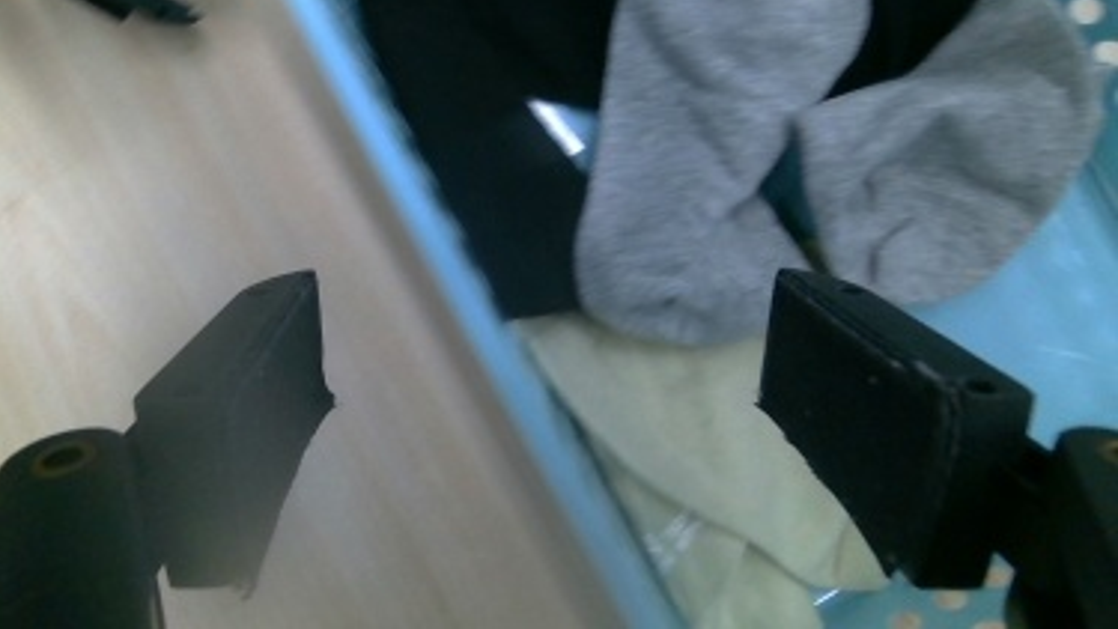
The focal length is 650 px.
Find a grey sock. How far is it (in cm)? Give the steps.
Position in the image: (943, 153)
Edges: (906, 79), (1017, 245)
Size in pixels = sqrt((1017 - 906)**2 + (245 - 79)**2) = 200 px
Real size ~ 5.9 cm
Distance = focal length * real size / size in pixels = 650 * 5.9 / 200 = 19.2 cm
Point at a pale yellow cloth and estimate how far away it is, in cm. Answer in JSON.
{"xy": [663, 397], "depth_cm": 20.4}
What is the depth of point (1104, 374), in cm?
21.3
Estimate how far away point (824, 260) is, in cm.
20.3
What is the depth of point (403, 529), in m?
0.217
